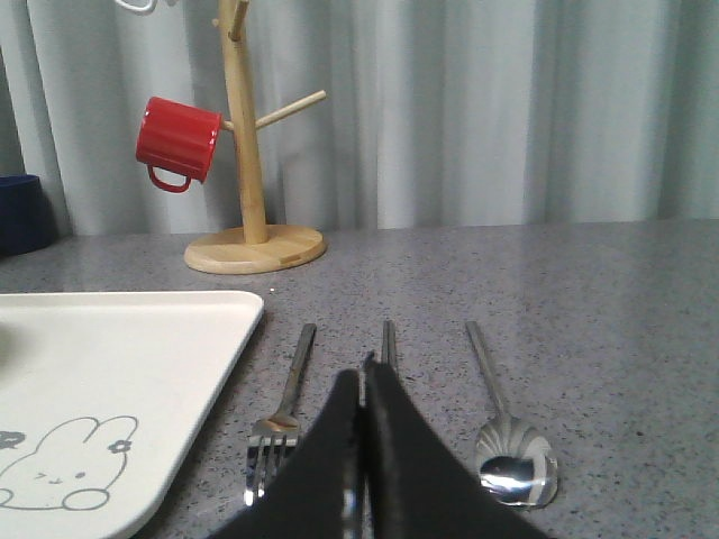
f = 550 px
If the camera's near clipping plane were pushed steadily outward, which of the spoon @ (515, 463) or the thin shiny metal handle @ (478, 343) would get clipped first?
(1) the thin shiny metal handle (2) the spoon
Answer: (2) the spoon
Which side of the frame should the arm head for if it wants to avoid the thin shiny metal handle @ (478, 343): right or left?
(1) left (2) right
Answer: (1) left
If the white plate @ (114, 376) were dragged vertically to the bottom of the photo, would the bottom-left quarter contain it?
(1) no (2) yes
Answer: (2) yes
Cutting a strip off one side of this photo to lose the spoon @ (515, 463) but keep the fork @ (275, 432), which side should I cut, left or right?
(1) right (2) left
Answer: (1) right
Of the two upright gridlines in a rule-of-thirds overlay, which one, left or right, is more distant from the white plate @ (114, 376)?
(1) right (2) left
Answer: (1) right
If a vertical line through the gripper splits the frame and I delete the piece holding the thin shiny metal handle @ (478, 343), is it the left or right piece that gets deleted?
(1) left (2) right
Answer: (2) right
